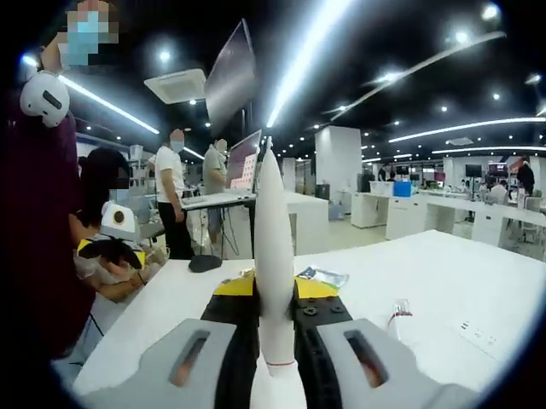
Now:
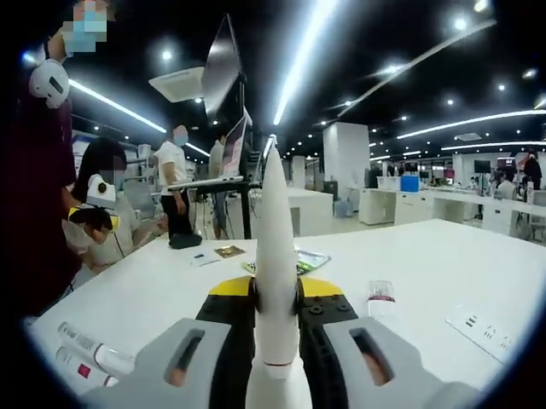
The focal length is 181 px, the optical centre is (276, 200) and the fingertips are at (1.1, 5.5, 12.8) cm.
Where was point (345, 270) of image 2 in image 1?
[357, 288]
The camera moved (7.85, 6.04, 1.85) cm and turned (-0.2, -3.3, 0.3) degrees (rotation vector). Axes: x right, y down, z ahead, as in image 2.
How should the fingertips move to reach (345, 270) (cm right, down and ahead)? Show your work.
In image 1: (357, 288)
Lens distortion: too large to triangulate
Depth ≈ 30.5 cm
Right of the camera ≈ 12.9 cm
Down from the camera ≈ 13.3 cm
From the fingertips = (right, down, depth) - fingertips = (12.9, 13.3, 30.5) - (1.1, 5.5, 12.8) = (11.8, 7.8, 17.7) cm
Would closing now pinch that exact spot? no
